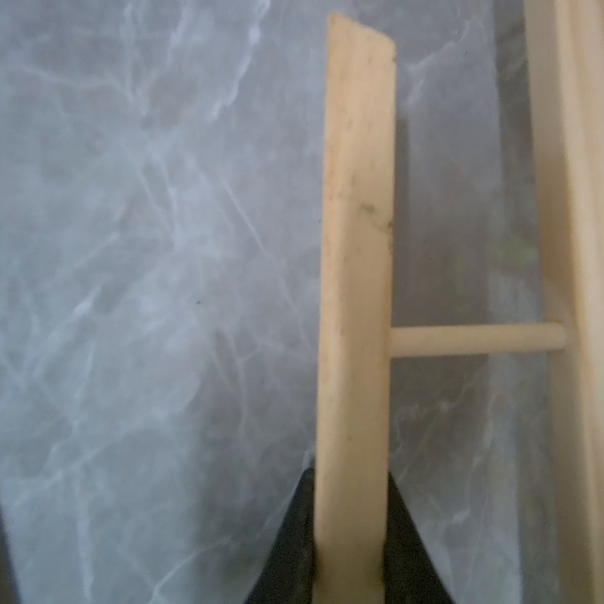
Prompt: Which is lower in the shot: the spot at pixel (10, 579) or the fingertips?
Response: the spot at pixel (10, 579)

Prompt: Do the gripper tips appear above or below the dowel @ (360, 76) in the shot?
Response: below

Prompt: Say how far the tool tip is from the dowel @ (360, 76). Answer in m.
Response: 0.10 metres

